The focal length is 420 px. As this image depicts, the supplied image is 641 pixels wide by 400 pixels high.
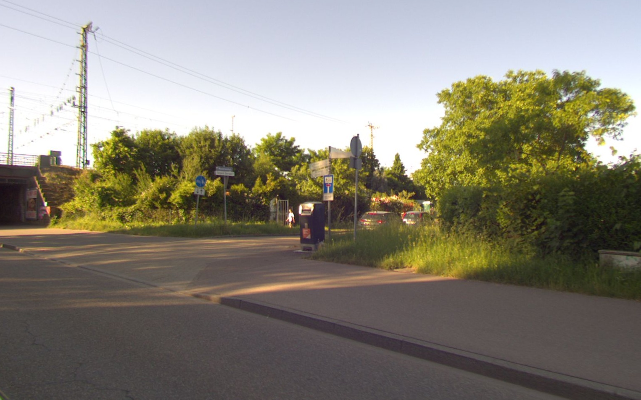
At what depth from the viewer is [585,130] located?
9.93m

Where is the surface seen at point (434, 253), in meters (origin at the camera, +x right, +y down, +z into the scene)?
(2.66, 1.22, 9.69)

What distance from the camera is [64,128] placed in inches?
2137

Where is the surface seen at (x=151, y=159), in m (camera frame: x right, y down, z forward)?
(-17.72, -4.15, 44.78)

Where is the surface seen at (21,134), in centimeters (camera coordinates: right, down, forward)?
(-4766, -1021, 6836)

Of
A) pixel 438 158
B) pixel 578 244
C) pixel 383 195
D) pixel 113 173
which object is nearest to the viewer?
pixel 578 244

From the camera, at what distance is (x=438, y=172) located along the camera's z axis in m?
37.2

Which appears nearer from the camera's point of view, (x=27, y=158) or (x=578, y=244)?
(x=578, y=244)

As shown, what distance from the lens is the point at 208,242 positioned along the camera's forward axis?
63.7 ft

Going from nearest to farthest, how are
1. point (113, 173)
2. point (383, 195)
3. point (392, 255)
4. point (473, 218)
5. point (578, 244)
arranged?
point (578, 244)
point (392, 255)
point (473, 218)
point (113, 173)
point (383, 195)

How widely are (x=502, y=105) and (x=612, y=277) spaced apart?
31061 millimetres

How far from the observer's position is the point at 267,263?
11.8 meters

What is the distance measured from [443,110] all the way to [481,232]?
29.6 m

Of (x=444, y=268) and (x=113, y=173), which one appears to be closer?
(x=444, y=268)

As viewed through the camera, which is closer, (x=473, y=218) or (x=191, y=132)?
(x=473, y=218)

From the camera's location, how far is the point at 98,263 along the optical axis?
12926 mm

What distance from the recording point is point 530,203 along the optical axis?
9267 millimetres

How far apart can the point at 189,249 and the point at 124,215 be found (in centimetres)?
1778

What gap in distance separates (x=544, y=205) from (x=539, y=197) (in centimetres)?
20

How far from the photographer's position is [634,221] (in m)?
7.33

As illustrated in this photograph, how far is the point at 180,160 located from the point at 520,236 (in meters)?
39.8

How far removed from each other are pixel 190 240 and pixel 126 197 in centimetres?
2015

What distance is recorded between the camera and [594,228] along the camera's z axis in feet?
25.8
